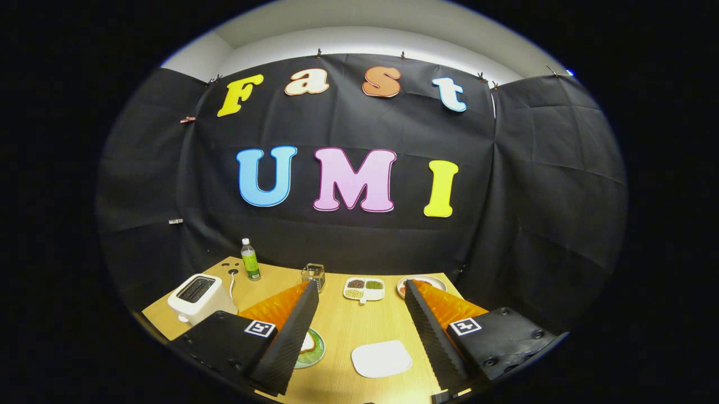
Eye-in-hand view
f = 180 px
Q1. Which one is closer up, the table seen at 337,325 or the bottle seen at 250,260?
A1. table

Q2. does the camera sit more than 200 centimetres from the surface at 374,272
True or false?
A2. false

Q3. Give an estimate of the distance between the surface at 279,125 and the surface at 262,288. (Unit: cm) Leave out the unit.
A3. 87.4

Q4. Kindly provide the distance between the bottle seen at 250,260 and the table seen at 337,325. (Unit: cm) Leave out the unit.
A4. 46.2

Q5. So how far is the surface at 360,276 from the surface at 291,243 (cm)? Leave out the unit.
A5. 38.8

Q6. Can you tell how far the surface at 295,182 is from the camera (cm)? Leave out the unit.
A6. 81.1

